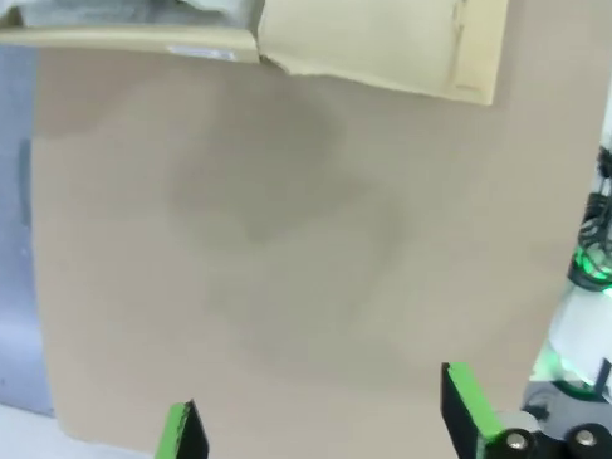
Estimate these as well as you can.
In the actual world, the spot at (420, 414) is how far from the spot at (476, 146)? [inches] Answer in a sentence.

The distance of the spot at (420, 414) from the spot at (476, 146) is about 12.7 inches.

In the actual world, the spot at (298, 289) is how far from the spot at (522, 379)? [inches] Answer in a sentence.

The distance of the spot at (298, 289) from the spot at (522, 379) is about 12.5 inches.

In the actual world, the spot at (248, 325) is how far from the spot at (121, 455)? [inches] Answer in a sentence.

The distance of the spot at (248, 325) from the spot at (121, 455) is about 62.5 inches.

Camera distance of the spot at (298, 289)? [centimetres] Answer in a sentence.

In camera coordinates, the spot at (298, 289) has a depth of 46.1 centimetres.

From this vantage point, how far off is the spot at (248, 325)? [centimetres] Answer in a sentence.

The distance between the lens and the spot at (248, 325) is 46.9 centimetres.

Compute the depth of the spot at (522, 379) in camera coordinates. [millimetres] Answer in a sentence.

Along the camera's viewing axis, the spot at (522, 379) is 517 millimetres out.

